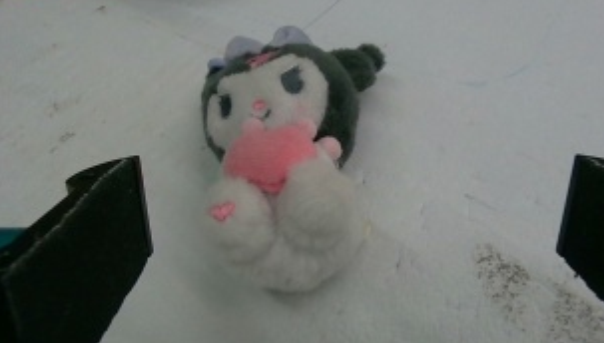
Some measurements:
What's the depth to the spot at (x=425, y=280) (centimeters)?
15.8cm
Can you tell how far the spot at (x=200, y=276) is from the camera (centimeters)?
17.2cm
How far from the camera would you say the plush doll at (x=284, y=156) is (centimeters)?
13.5cm
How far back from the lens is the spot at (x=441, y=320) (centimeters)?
14.9cm
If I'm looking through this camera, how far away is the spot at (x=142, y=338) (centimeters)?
16.0cm
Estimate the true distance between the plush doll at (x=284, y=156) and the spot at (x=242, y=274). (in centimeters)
3.9cm
